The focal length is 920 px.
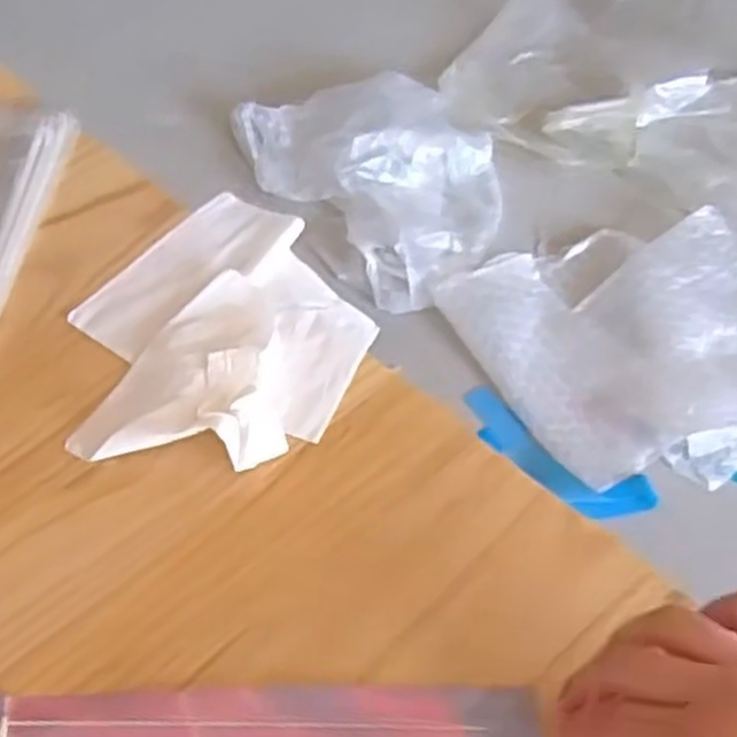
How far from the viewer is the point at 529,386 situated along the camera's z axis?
1.200 meters

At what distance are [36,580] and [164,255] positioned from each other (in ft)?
0.797

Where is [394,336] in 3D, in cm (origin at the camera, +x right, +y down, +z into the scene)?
(3.0, -3.7, 127.0)

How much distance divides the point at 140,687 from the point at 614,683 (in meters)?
0.229

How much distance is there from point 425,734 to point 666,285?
37.44 inches

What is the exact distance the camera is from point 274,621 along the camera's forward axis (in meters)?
0.475

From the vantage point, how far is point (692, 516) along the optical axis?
1.138 metres

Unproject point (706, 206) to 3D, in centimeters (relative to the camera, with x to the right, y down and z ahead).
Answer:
(45.7, -21.4, 135.0)

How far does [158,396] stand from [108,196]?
0.638 feet

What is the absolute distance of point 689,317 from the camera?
49.17 inches

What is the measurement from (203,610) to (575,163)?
3.753ft

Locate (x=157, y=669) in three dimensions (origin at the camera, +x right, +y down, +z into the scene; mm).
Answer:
(-109, 157, 453)

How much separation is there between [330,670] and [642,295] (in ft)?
3.005

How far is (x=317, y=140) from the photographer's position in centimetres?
138.4

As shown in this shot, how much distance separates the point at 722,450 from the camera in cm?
115.0

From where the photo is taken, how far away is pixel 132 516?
50.1 centimetres

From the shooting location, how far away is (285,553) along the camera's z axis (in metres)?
0.498

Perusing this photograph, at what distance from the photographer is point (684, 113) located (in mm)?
1485
